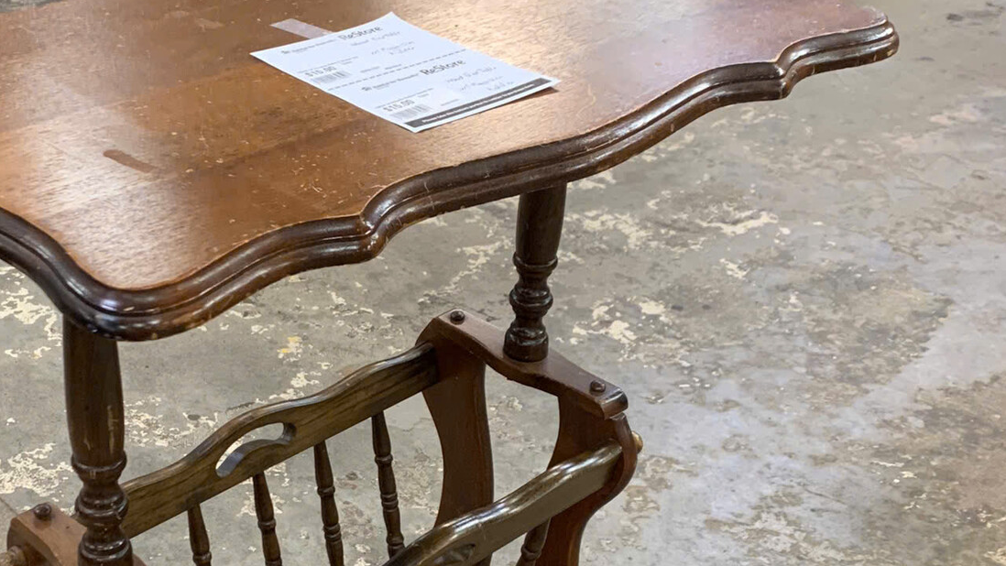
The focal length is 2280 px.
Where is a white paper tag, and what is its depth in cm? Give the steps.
Location: (403, 71)
Endpoints: (252, 53), (549, 87)
Span in pixels = √((549 − 252)² + (87 − 53)²) = 299 px
Physical span ≈ 19.6 cm
Depth = focal length × physical span / span in pixels = 2280 × 19.6 / 299 = 149.5 cm
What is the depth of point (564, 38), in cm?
155.9
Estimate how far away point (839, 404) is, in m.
2.208
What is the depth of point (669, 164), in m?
2.796
